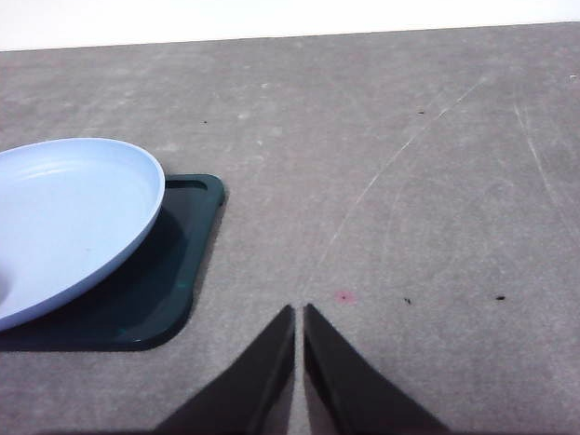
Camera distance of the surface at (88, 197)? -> 0.334 metres
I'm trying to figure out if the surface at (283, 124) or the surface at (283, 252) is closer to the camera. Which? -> the surface at (283, 252)
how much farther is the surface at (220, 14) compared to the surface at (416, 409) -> 0.582 metres
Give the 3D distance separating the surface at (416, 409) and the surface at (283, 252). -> 0.216 metres
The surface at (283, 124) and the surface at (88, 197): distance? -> 0.198 metres
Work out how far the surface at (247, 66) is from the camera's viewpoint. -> 0.571 metres
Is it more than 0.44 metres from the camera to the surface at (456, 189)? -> no
